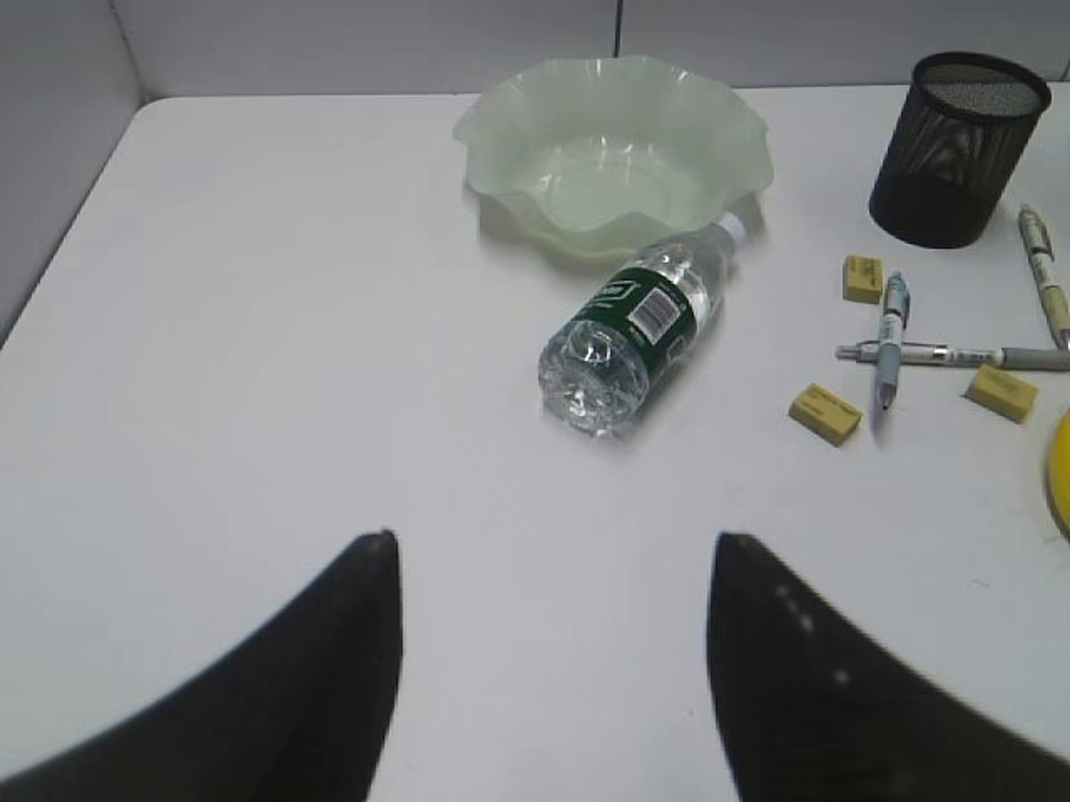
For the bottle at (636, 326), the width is 6 cm.
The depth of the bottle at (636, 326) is 42 cm.
